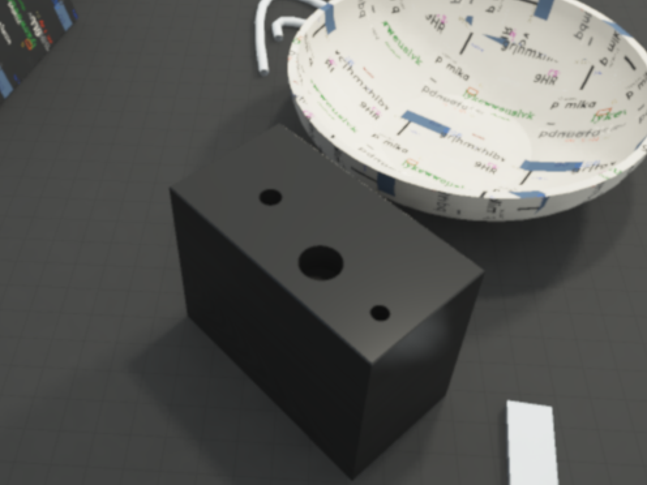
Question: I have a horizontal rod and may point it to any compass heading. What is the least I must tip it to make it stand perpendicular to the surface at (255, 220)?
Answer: Approx. 90 degrees.

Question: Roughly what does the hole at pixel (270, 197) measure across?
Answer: Approx. 0.8cm.

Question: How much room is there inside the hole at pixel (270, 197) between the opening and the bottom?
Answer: Approx. 0.7cm.

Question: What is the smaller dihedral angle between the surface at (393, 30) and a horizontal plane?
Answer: Approx. 47 degrees.

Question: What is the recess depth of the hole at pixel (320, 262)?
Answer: Approx. 1.2cm.

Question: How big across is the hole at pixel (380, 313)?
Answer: Approx. 0.6cm.

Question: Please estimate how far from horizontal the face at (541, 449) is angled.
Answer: Approx. 0 degrees.

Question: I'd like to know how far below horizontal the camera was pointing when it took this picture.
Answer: Approx. 49 degrees.

